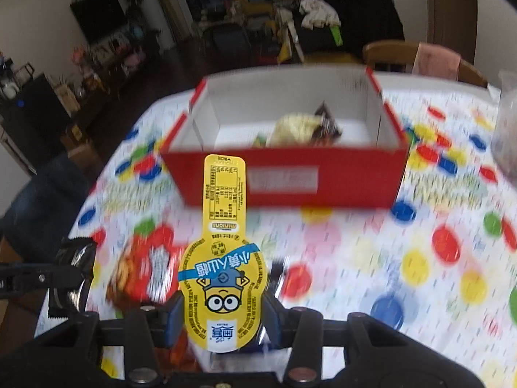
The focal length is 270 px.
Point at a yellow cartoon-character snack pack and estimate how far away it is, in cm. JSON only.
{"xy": [223, 248], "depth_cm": 14.0}
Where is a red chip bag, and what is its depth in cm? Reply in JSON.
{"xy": [147, 266], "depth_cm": 31.3}
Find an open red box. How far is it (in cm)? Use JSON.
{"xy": [285, 183], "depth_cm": 30.1}
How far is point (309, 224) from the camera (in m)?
0.322
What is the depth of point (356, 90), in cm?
36.1
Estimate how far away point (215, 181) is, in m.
0.151
